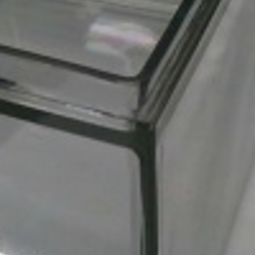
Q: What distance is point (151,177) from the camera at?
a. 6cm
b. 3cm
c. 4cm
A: a
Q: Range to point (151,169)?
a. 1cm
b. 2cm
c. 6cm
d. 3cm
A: c
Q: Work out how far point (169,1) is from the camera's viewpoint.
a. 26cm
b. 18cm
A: a
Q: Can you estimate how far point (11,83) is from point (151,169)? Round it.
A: 2cm.
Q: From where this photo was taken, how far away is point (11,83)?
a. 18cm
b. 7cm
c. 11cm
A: b
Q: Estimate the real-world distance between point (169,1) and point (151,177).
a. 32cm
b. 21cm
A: b
